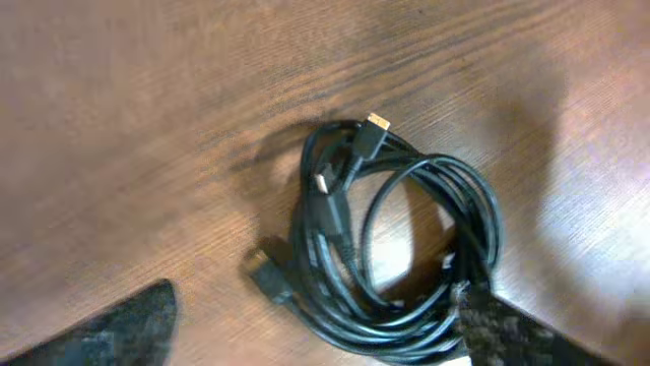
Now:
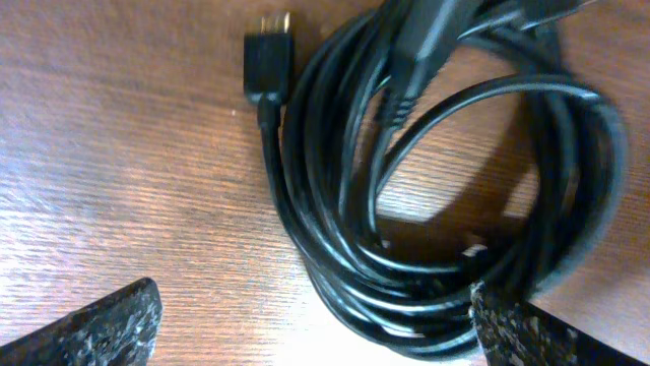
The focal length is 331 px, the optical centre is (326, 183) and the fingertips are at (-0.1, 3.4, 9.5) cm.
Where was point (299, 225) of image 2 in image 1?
[340, 339]
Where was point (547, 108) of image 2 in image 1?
[415, 173]
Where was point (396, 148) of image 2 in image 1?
[362, 261]
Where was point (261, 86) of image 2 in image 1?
[277, 294]
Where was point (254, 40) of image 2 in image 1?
[254, 274]
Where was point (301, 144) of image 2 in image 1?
[315, 303]
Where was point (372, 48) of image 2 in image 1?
[314, 238]
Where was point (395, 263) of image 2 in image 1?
[412, 316]
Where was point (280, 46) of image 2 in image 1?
[269, 266]
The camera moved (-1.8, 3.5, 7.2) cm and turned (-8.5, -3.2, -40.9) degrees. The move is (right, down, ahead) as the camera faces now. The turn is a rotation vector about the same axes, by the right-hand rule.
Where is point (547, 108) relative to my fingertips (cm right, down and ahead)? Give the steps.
In image 1: (415, 173)
Lens distortion: small
Corrected for the turn = (415, 173) rotated by (8.5, 3.2, 40.9) degrees = (435, 196)
Disparity in x = 435 - 547 = -112 px
Pixels from centre = 435 - 326 = 109 px
Depth = (focal length * move right - pixels from centre * move ahead) / disparity = (331 * (-1.8) - 109 * 7.2) / (-112) = (-595.8 - 784.8) / (-112) = -1380.6 / (-112) = 12.3 cm
Right of the camera ≈ 8.4 cm
Down from the camera ≈ -2.8 cm
From the fingertips = (right, down, depth) - fingertips = (8.4, -2.8, 12.3) - (-0.1, 3.4, 9.5) = (8.5, -6.2, 2.8) cm
If I closed now, would that point be between the fingertips? no
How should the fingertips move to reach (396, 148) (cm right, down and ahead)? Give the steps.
In image 1: (362, 261)
Lens distortion: small
Corrected for the turn = (362, 261) rotated by (8.5, 3.2, 40.9) degrees = (336, 225)
Disparity in y = 225 - 148 = 77 px
Pixels from centre = 225 - 183 = 42 px
Depth = (focal length * move down - pixels from centre * move ahead) / disparity = (331 * 3.5 - 42 * 7.2) / 77 = (1158.5 - 302.4) / 77 = 856.1 / 77 = 11.1 cm
Right of the camera = (x - centre x) * depth / focal length = (396 - 326) * 11.1 / 331 = 2.3 cm
Down from the camera = (y - centre y) * depth / focal length = (148 - 183) * 11.1 / 331 = -1.2 cm
From the fingertips = (right, down, depth) - fingertips = (2.3, -1.2, 11.1) - (-0.1, 3.4, 9.5) = (2.4, -4.6, 1.6) cm
If I closed now, would that point be between the fingertips? no
